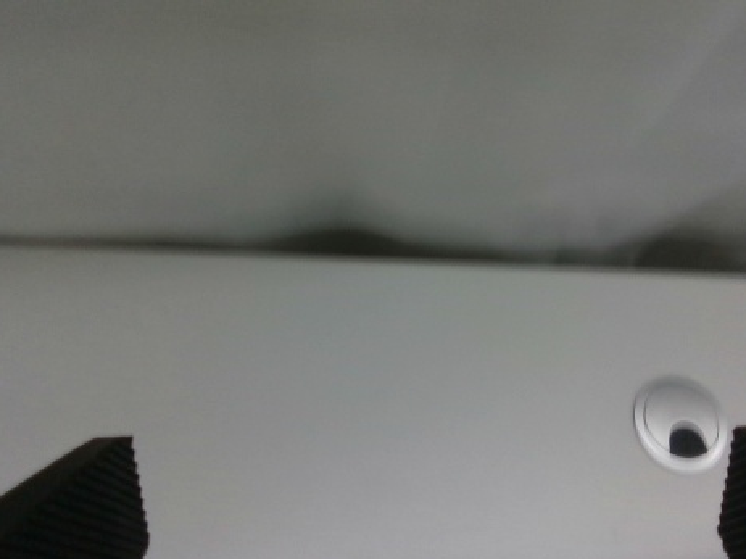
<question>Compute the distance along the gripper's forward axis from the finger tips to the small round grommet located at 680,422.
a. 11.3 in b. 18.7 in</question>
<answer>a</answer>
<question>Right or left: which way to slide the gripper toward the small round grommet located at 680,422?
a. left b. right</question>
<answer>b</answer>
